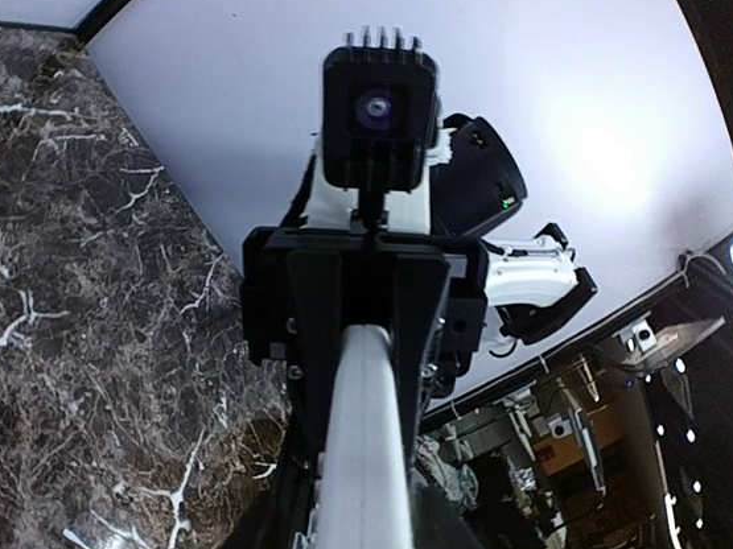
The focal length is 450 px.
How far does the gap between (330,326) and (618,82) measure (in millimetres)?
760

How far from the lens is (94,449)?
0.32 meters

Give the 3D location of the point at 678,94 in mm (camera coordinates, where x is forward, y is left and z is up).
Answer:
(645, -570, 320)

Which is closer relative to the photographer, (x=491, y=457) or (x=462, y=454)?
(x=491, y=457)

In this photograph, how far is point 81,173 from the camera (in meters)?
0.47

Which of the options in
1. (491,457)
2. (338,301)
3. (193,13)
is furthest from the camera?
(491,457)

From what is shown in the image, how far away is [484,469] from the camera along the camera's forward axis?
354.3cm

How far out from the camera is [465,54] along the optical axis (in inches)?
25.83

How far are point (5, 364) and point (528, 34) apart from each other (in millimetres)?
807

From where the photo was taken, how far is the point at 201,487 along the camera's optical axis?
408 mm

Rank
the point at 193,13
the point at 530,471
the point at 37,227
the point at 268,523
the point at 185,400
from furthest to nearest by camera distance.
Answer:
the point at 530,471, the point at 193,13, the point at 185,400, the point at 37,227, the point at 268,523

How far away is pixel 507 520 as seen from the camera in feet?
10.06

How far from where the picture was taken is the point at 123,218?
51.3cm

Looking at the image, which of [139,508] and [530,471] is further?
[530,471]

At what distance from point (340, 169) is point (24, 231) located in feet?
1.25

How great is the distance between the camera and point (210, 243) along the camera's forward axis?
688mm

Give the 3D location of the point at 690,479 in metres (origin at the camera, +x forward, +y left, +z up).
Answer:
(3.479, -3.311, -2.074)

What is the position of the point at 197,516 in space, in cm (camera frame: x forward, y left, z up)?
(38.2, 16.3, -24.0)

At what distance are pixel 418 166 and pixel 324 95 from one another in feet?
0.13

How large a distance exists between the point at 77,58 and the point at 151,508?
2.140ft

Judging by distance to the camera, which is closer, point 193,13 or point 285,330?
point 285,330

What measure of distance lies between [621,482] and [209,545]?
5.06 metres

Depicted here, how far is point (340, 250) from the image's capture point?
164 millimetres
